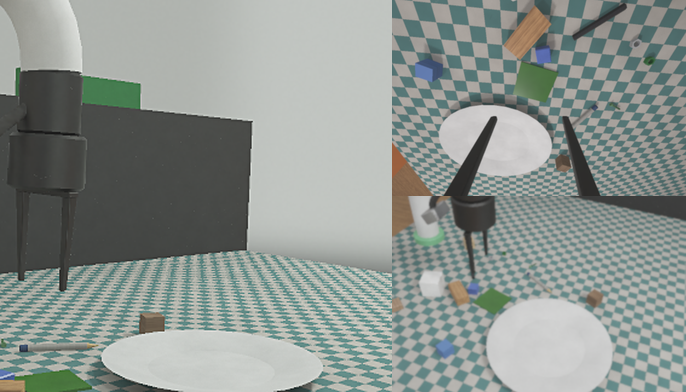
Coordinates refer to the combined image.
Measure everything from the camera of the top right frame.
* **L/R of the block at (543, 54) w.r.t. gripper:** Right
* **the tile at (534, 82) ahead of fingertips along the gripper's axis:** 4.3 in
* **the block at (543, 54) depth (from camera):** 7.1 in
